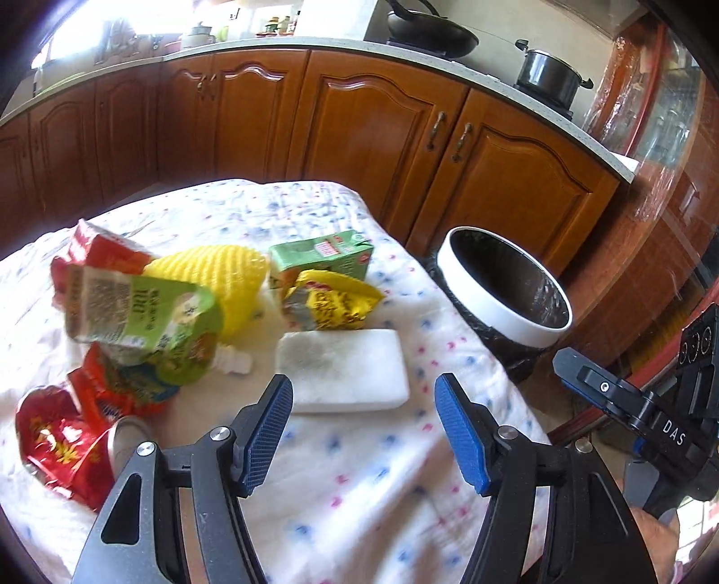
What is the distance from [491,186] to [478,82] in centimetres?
24.9

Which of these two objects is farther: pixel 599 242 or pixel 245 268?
pixel 599 242

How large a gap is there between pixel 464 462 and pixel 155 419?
0.18 meters

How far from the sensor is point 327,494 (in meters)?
0.14

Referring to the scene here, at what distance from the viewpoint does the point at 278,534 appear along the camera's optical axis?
0.11m

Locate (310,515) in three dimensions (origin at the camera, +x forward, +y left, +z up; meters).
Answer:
(0.126, 0.030, -0.124)

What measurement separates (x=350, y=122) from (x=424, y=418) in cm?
68.9

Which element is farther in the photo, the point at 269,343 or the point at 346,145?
the point at 346,145

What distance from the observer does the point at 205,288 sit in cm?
15.8

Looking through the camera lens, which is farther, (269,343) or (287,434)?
(269,343)

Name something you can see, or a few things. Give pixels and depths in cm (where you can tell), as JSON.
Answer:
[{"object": "pot", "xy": [548, 76]}, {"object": "green pouch", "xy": [138, 319], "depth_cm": 12.8}, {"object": "flowered cloth", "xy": [342, 489], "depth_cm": 14.2}, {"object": "white foam block", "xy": [343, 371], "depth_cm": 16.7}, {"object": "yellow foam net", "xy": [215, 277]}, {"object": "wok", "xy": [430, 32]}]

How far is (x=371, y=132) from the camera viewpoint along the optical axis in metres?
0.61

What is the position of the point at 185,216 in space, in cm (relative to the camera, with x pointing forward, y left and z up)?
(28.8, 21.8, 10.3)

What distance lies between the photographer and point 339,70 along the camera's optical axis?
0.53m

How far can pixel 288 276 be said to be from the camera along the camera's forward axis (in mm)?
194

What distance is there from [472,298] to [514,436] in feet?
0.68

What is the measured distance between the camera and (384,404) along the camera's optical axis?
161 millimetres

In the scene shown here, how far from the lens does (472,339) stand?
9.72 inches
